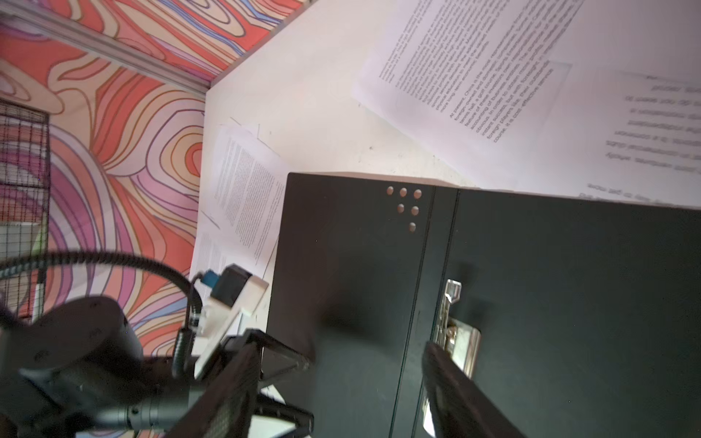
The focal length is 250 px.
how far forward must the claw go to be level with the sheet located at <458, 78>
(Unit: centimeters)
18.5 centimeters

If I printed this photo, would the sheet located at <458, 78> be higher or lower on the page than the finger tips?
higher

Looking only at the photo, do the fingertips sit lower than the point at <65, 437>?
no

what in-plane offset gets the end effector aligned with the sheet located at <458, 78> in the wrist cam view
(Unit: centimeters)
11.1 centimeters to the right and 9.4 centimeters up

